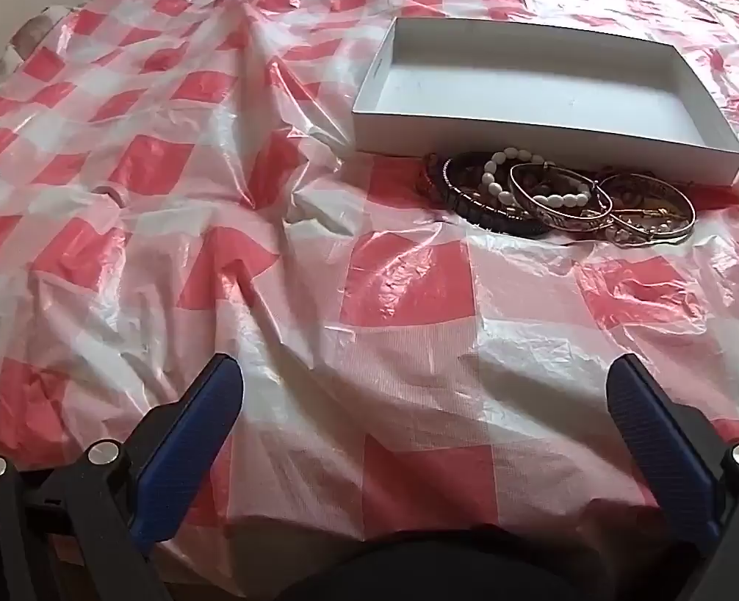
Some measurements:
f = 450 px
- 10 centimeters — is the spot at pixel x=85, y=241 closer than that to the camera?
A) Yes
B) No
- B
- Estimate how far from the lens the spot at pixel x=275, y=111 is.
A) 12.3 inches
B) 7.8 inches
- A
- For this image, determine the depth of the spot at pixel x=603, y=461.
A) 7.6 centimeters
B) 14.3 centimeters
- B
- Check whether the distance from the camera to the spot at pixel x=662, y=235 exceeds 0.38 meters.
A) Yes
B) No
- B
